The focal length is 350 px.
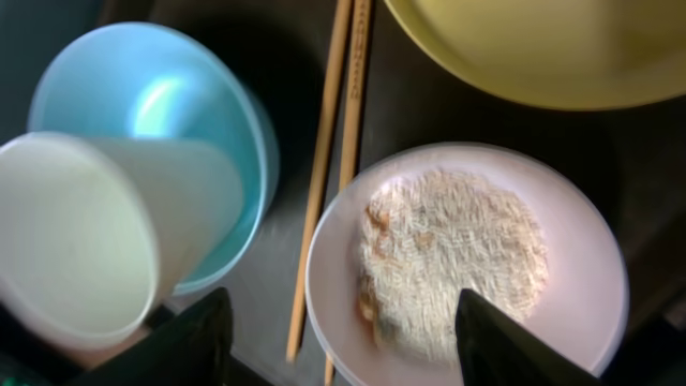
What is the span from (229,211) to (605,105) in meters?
0.169

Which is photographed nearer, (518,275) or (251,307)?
(518,275)

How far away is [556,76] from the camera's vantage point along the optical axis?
153mm

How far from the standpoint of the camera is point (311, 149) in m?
0.184

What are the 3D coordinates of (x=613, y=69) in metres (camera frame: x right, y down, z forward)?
(0.118, -0.053, 0.148)

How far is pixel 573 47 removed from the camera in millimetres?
151

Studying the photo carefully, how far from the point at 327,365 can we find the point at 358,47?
17.8 centimetres

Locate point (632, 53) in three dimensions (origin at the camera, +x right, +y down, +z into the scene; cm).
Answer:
(12.4, -5.8, 14.5)

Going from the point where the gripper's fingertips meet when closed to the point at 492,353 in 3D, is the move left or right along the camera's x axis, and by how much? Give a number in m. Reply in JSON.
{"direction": "right", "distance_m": 0.031}

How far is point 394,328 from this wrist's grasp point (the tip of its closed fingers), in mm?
110

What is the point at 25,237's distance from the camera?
0.126m

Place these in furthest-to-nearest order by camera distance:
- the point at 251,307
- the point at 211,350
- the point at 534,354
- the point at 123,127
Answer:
1. the point at 251,307
2. the point at 123,127
3. the point at 211,350
4. the point at 534,354

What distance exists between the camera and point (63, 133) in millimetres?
165

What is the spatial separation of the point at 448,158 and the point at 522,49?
57mm

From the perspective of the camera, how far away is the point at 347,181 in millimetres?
182

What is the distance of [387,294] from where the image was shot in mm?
189

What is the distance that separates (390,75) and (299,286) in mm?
124

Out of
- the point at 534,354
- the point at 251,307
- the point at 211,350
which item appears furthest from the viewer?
the point at 251,307

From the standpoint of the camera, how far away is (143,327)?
229mm

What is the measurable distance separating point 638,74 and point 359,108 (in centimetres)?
11.9

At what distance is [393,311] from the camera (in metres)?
0.190

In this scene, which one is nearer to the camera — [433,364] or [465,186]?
[465,186]

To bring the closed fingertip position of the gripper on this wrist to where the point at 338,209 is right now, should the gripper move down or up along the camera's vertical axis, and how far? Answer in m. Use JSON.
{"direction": "up", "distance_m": 0.026}

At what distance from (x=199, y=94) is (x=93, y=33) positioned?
2.15 inches

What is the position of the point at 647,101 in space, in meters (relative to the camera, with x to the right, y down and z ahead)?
(0.120, -0.035, 0.134)

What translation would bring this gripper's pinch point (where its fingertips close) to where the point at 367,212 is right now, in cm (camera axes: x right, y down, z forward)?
(1.5, -2.4, 9.0)

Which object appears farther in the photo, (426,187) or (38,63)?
(38,63)
